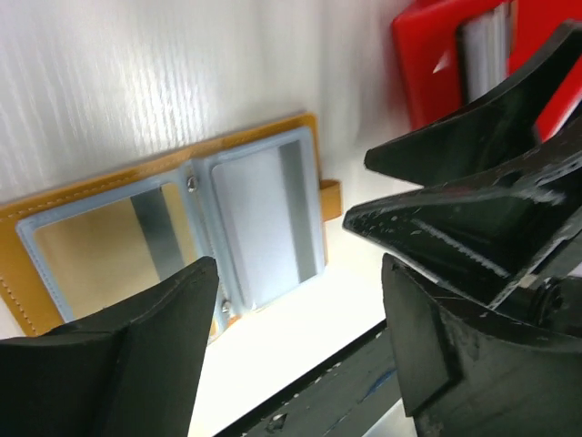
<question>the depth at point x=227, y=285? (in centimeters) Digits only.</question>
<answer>18.4</answer>
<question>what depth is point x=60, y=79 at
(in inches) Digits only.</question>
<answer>4.8</answer>
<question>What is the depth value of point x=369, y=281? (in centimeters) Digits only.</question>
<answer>29.5</answer>
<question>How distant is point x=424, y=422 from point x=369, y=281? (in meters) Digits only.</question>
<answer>0.205</answer>
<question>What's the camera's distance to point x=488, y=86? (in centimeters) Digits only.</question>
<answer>20.8</answer>
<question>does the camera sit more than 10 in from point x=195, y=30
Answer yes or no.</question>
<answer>No.</answer>
